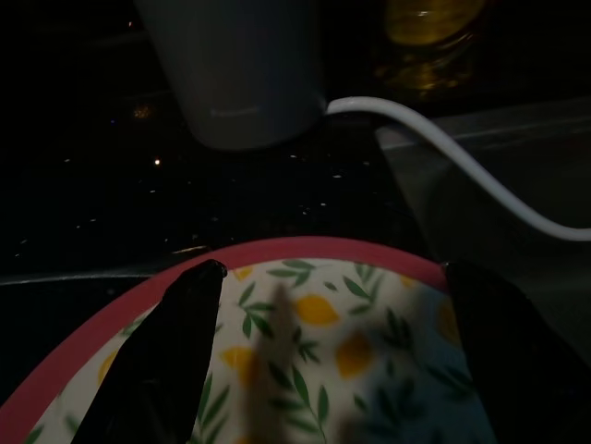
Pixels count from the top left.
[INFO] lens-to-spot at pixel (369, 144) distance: 24.2cm
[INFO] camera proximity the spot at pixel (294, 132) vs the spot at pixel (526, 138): the spot at pixel (294, 132)
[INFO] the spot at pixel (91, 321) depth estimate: 15.2cm
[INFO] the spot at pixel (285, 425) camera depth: 12.6cm
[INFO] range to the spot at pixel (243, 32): 19.3cm
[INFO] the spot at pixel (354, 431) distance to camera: 12.4cm
